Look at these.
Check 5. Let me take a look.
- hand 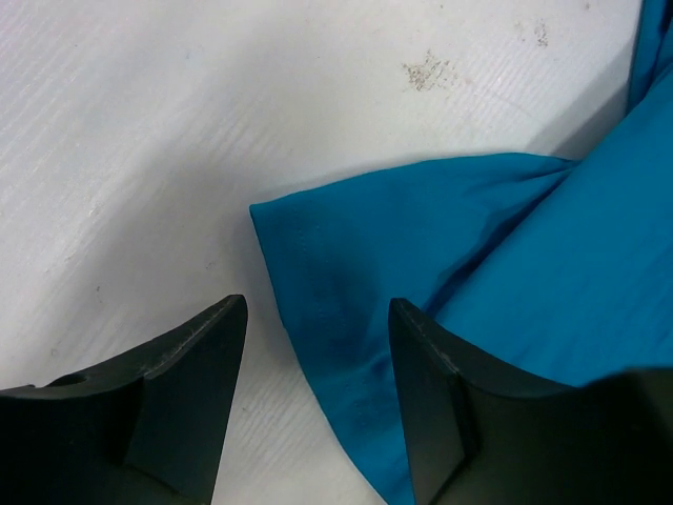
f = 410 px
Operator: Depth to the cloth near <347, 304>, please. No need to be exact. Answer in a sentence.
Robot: By my estimate, the cloth near <347, 304> is 16 centimetres from the camera.
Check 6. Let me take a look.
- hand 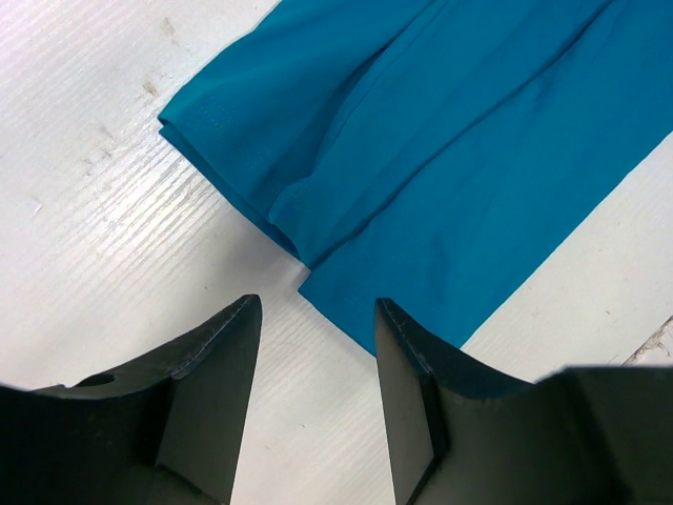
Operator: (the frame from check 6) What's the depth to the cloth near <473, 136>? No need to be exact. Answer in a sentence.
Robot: From where the picture was taken, the cloth near <473, 136> is about 23 centimetres away.
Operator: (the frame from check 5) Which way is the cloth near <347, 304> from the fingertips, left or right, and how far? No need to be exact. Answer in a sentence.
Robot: Measured left/right from the fingertips, the cloth near <347, 304> sits 1 centimetre to the right.
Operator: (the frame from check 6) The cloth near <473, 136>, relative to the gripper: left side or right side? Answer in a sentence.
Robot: Measured against the claw, the cloth near <473, 136> lies right.
